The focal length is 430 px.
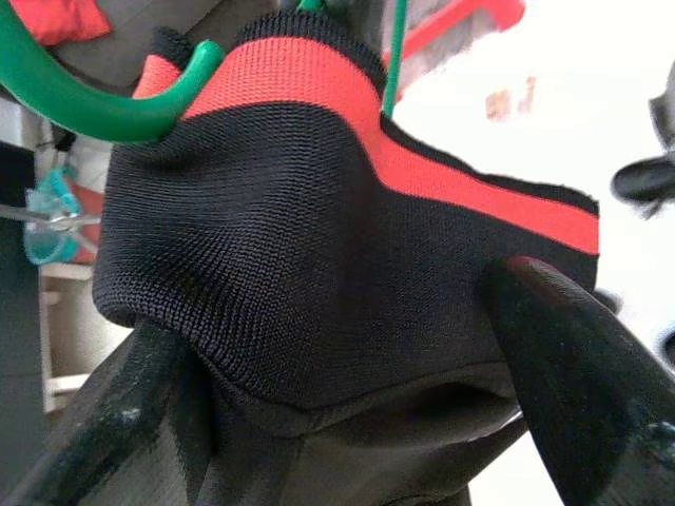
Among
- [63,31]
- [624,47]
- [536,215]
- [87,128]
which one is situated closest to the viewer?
[87,128]

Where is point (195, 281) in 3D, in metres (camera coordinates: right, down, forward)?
(-0.022, 0.004, 0.066)

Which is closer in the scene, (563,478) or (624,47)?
(563,478)

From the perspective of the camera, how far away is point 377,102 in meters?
0.085

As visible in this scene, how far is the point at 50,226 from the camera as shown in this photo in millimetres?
948

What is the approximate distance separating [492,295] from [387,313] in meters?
0.028

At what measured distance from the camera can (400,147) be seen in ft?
0.327

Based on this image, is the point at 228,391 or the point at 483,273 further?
the point at 483,273

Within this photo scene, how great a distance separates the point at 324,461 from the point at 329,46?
0.276 ft

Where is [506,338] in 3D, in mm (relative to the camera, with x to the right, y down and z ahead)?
(35, 18, 90)

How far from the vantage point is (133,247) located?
0.072 m

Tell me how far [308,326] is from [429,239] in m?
0.043

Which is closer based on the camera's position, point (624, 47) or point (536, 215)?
point (536, 215)

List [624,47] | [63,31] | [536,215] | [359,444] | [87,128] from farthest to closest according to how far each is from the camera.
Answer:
[63,31], [624,47], [536,215], [359,444], [87,128]

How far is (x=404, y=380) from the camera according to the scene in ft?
0.299

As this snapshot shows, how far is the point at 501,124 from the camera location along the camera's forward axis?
77.1 centimetres

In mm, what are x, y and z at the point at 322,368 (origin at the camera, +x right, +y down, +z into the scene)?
(-3, 20, 73)

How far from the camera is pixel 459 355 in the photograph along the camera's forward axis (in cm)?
10.1

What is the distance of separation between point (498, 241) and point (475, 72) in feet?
2.667

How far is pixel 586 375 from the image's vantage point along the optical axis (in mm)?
63

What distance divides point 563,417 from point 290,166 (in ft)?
0.193

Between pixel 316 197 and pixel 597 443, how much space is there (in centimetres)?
5.5

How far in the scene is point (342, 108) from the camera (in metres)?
0.074
